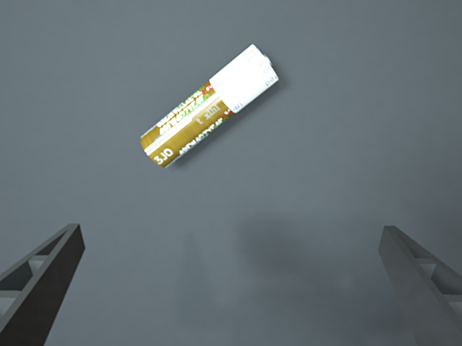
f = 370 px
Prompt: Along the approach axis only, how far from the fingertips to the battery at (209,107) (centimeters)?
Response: ~8 centimeters

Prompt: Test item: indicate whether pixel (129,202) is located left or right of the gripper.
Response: left

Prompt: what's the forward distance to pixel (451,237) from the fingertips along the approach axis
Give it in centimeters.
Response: ~7 centimeters

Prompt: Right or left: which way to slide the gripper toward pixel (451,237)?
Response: right

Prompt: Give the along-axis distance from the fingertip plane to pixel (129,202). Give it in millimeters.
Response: ~84 millimeters

